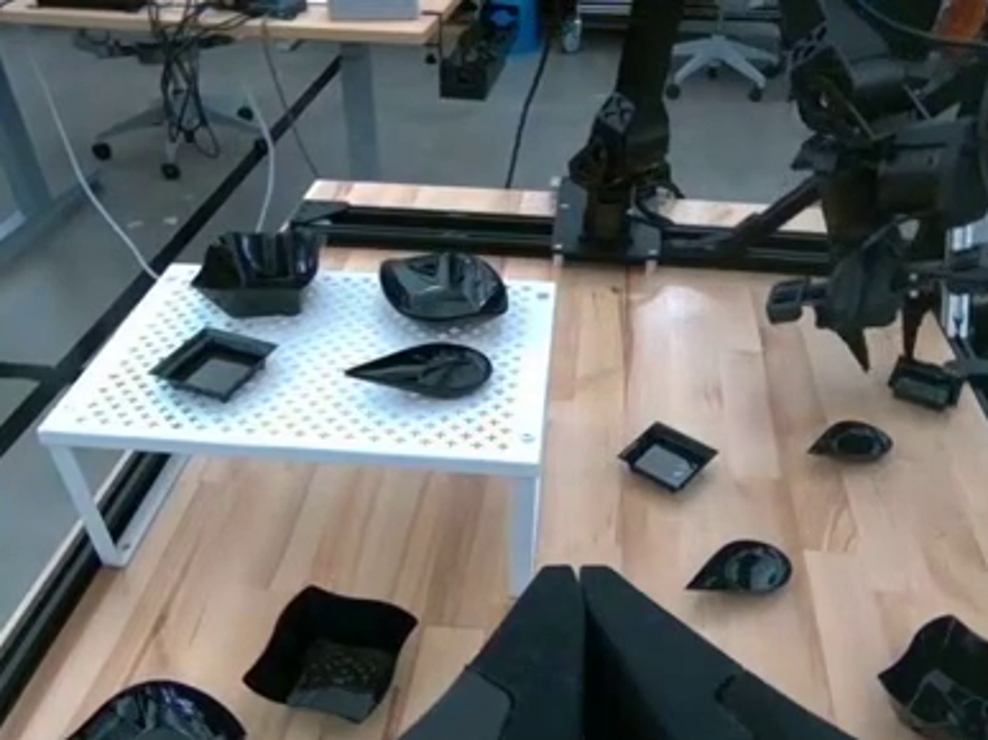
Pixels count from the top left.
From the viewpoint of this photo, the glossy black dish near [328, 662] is 53.1 cm away.
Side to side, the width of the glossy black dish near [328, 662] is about 8.2 cm.
